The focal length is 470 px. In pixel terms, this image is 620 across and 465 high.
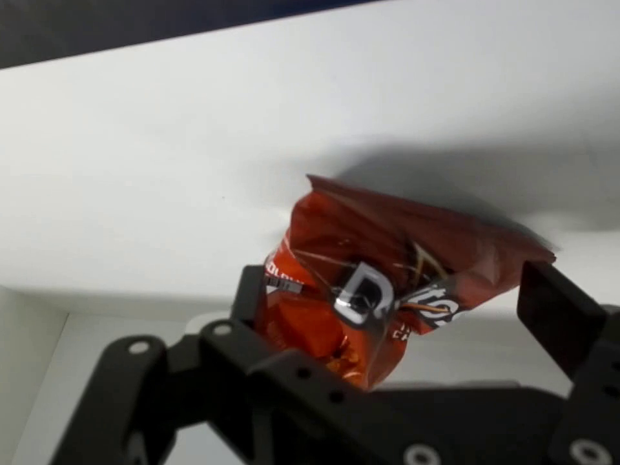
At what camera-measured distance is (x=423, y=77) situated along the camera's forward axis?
139mm

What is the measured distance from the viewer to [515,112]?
0.480ft

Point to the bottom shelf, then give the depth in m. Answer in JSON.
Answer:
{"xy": [80, 168], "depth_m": 0.214}

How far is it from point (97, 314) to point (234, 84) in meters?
0.376

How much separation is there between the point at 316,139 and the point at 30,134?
12.2cm

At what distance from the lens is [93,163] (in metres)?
0.209

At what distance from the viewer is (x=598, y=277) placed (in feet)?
0.762

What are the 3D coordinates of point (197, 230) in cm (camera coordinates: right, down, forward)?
(-6.0, -0.1, 25.1)

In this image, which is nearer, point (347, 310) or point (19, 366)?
point (347, 310)

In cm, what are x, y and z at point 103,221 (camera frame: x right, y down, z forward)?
(-11.5, -0.6, 26.1)

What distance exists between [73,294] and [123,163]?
0.817ft

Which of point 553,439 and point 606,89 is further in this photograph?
point 606,89

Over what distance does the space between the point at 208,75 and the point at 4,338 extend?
38.9 centimetres

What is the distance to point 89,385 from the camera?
97 millimetres

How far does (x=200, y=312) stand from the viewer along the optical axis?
1.295ft

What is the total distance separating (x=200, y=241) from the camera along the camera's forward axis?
0.866ft

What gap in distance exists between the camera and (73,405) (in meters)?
0.434
